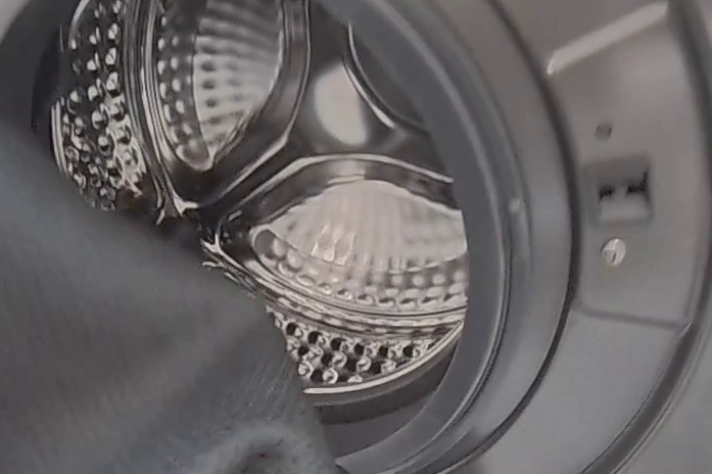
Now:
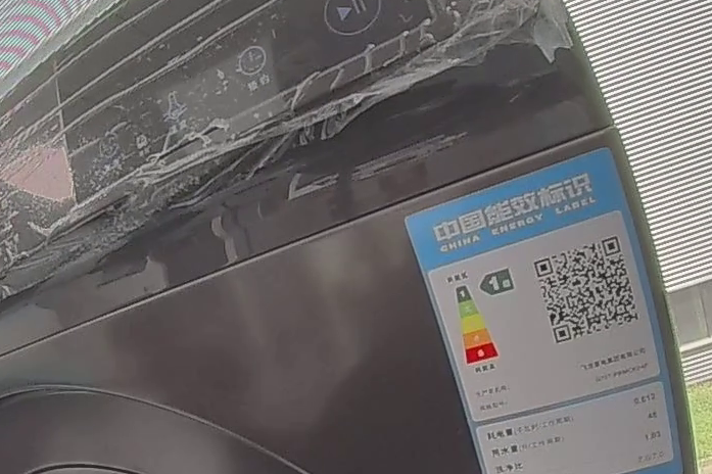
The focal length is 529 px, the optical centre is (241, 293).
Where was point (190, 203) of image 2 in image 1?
out of view
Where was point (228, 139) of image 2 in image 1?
out of view
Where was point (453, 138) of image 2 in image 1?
out of view
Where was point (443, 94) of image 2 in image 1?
out of view
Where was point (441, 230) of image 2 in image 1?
out of view
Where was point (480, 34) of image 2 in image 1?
out of view
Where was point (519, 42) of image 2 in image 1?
out of view
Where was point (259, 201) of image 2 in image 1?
out of view
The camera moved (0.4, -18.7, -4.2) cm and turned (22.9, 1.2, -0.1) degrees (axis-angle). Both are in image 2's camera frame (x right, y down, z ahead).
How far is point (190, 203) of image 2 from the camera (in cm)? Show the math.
Same point in image 1: out of view, so can't triangulate
Estimated depth ≈ 19.3 cm
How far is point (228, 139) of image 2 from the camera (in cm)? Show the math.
Same point in image 1: out of view, so can't triangulate
Estimated depth ≈ 17.6 cm
